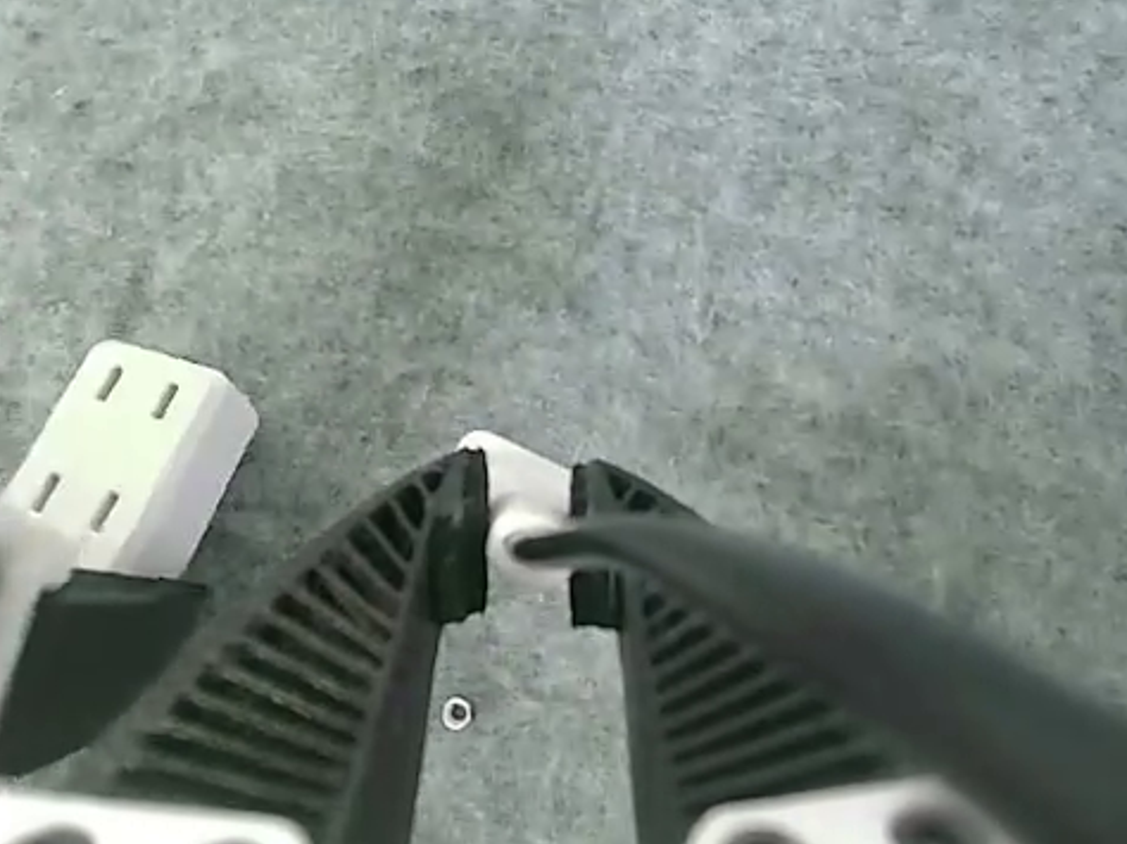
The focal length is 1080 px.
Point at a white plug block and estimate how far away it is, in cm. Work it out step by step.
Pixel: (136, 452)
Edge pixels: (50, 417), (216, 505)
Span in the image = √((216 − 50)² + (505 − 417)²) = 188 px
Actual span ≈ 3.6 cm
Depth = focal length × actual span / span in the image = 1080 × 3.6 / 188 = 20.7 cm
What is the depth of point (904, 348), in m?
0.219
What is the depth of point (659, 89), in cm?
24.3
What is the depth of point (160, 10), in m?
0.262
